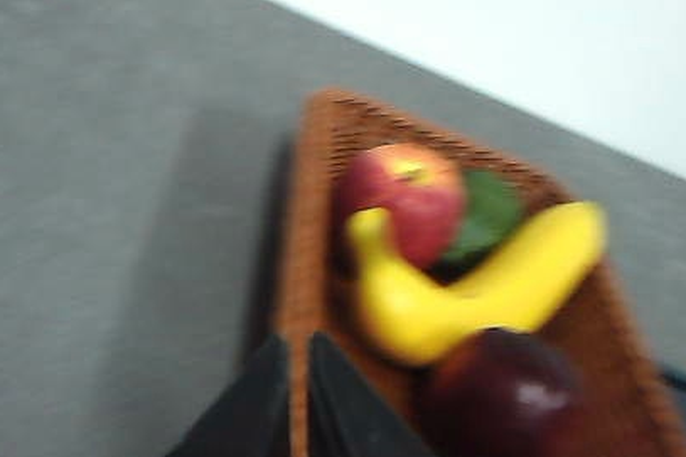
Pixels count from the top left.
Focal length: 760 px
Suppose a sheet of paper hides the photo's left half. Would most of the plum near column 501, row 402 be hidden?
=> No.
If the plum near column 501, row 402 were pushed directly away from the centre of the photo, which way would it move in the image, left or right?
=> Right.
